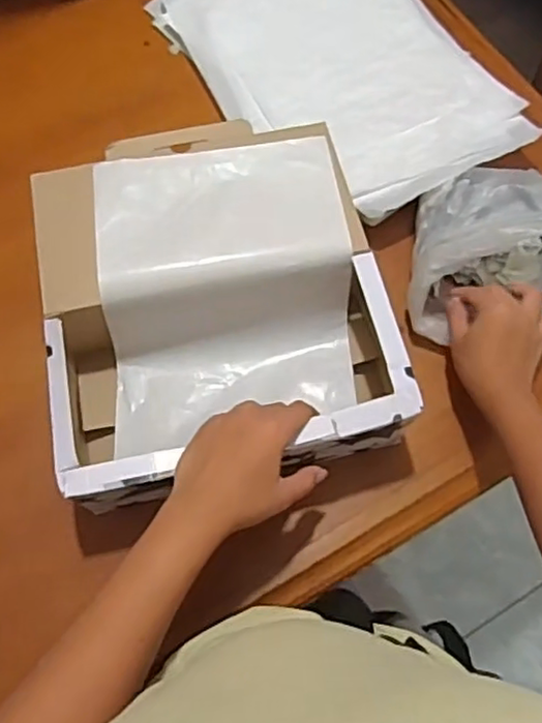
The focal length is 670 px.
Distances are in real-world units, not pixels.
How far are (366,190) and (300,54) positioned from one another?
0.216 m

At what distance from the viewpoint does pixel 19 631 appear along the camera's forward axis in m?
0.572

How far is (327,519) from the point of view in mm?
599

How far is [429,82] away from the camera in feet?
2.402

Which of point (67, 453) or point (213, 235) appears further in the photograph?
point (213, 235)

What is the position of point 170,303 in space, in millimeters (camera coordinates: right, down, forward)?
(-88, -51, 580)

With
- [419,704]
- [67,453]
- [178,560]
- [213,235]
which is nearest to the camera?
[419,704]

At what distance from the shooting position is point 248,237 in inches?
22.53

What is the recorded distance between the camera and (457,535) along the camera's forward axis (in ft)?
4.848

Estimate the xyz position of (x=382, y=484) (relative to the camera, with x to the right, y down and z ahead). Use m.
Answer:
(0.099, 0.107, 0.609)

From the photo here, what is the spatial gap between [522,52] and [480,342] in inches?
63.53

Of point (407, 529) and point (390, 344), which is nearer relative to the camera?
point (390, 344)

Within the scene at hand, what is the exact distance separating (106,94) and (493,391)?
1.791ft

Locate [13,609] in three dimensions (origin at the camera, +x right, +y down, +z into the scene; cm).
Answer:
(-21.2, 20.3, 57.5)

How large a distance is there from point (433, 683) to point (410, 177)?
0.516 metres

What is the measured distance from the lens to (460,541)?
1.471m

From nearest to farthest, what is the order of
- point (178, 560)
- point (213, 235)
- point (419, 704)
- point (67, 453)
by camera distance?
point (419, 704), point (178, 560), point (67, 453), point (213, 235)

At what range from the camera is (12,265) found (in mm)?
684

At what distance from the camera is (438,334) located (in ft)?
2.057

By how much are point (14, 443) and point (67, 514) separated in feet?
0.268

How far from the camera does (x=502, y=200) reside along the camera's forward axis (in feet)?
2.053

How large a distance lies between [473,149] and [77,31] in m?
0.498

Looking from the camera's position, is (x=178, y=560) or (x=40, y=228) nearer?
(x=178, y=560)
